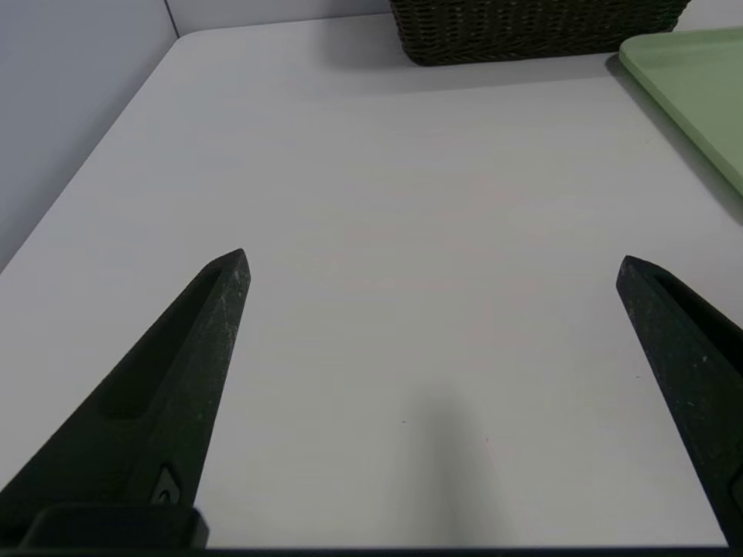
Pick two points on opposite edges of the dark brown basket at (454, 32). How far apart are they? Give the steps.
Real size ≈ 21.8 cm
Edges: (399, 32), (652, 32)
Size in pixels = 652 - 399 = 253 px
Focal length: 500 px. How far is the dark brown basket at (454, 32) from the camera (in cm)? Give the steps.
Depth = focal length * real size / size in pixels = 500 * 21.8 / 253 = 43.1 cm
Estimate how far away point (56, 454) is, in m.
0.07
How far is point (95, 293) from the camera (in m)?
0.27
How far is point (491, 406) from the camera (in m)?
0.20
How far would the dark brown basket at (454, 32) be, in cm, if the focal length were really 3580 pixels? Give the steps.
Depth = focal length * real size / size in pixels = 3580 * 21.8 / 253 = 308.5 cm
